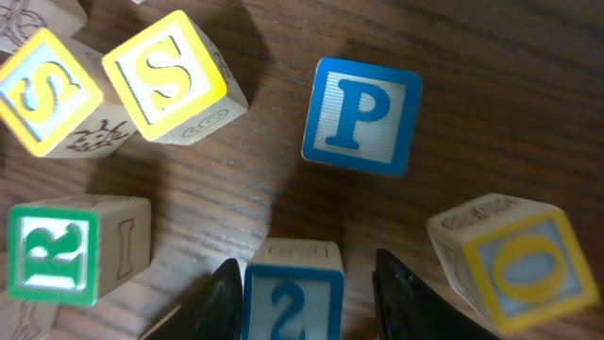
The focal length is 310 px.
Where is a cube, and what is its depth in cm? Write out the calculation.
Pixel: (294, 272)
Endpoints: (243, 288), (342, 292)
Apparent span = √((342 − 243)² + (292 − 288)²) = 99 px
Real span ≈ 2.9 cm
Distance = focal length × real span / apparent span = 310 × 2.9 / 99 = 9.1 cm
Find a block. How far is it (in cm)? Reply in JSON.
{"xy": [504, 239], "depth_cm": 8.6}
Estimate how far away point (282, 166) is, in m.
0.120
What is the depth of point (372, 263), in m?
0.119
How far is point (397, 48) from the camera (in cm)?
11.6
